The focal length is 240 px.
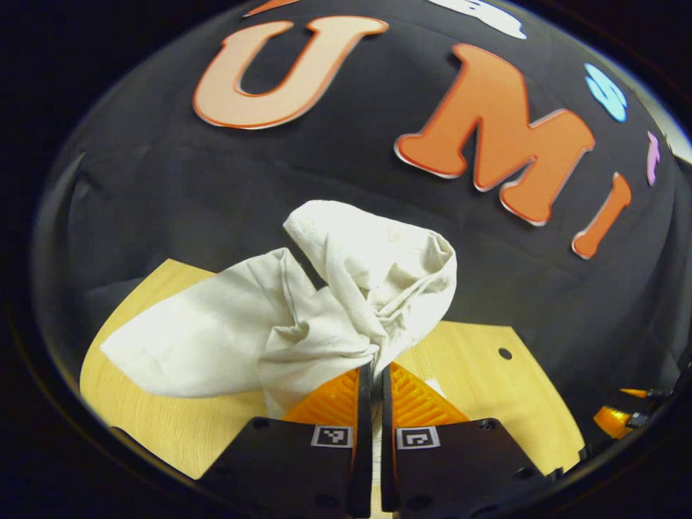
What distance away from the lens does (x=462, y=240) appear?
419mm

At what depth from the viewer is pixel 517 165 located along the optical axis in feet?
0.962

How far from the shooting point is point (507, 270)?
453 millimetres

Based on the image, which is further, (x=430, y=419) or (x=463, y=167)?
(x=463, y=167)

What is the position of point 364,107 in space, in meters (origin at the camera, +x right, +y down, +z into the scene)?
(0.018, -0.259, 0.276)

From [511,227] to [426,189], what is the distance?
0.686 ft

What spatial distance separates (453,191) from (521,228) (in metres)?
0.188

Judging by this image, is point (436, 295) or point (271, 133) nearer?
point (436, 295)

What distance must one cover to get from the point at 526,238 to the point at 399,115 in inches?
15.25

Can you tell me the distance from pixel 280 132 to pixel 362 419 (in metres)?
0.409

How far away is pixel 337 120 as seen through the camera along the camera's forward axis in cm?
29.4

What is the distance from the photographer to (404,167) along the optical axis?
1.122 ft

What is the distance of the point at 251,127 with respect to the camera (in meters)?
0.305

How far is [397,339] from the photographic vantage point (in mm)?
136

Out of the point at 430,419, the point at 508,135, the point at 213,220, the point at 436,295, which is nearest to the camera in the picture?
the point at 430,419

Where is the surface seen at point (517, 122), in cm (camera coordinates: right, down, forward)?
(27.3, -26.6, 23.8)

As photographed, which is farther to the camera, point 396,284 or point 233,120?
point 233,120

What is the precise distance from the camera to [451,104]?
253mm

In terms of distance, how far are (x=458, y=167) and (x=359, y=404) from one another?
15.58 inches

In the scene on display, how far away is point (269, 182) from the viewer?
0.375 metres

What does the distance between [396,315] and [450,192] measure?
1.050 feet

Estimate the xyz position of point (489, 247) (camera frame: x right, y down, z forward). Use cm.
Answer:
(30.2, -3.0, 42.1)

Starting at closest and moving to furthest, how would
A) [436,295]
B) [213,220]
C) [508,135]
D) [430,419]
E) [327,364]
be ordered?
[430,419]
[327,364]
[436,295]
[508,135]
[213,220]
